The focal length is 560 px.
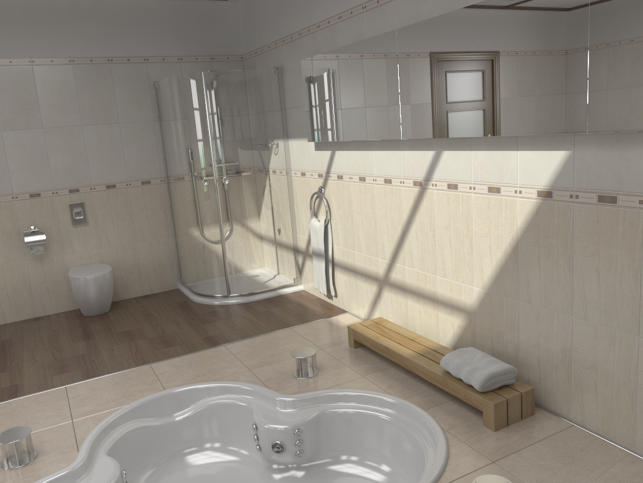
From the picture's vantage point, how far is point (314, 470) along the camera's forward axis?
294 centimetres

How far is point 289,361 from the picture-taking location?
3.46 m

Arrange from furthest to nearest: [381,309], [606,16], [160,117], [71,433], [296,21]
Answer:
[160,117] → [296,21] → [381,309] → [71,433] → [606,16]

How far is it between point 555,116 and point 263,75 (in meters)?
2.81

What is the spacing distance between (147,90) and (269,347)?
2.68 m

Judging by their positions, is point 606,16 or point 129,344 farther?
point 129,344

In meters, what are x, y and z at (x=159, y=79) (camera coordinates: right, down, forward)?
(-1.45, -1.45, 4.99)

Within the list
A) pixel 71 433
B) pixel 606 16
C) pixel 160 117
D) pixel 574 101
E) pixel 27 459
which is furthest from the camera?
pixel 160 117

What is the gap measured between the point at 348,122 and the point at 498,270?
147cm

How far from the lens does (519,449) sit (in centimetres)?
237

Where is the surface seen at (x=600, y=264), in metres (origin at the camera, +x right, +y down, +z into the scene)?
(1.15, 0.09, 2.29)

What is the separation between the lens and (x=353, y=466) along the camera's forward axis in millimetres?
2940

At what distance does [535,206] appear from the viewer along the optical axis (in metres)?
2.53

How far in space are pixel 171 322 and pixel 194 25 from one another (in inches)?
106

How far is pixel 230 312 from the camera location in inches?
177

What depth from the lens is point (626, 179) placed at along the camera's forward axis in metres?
2.13

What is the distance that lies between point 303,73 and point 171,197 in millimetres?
1814

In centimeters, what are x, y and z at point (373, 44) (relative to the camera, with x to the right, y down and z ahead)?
(31, -116, 329)

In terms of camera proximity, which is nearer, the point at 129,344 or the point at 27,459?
the point at 27,459

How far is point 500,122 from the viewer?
2.53 m

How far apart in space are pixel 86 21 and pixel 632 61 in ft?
13.9

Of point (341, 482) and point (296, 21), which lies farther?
point (296, 21)

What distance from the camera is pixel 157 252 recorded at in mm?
5200
